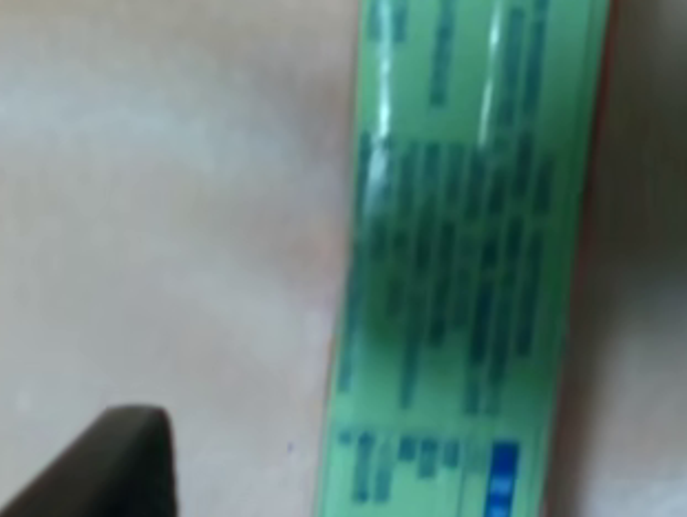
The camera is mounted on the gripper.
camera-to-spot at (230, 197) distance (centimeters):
17.3
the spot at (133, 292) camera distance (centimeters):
17.8
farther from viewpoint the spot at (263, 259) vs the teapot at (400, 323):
no teapot visible
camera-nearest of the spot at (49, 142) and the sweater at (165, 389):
sweater not found
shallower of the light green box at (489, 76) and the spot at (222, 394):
light green box at (489, 76)
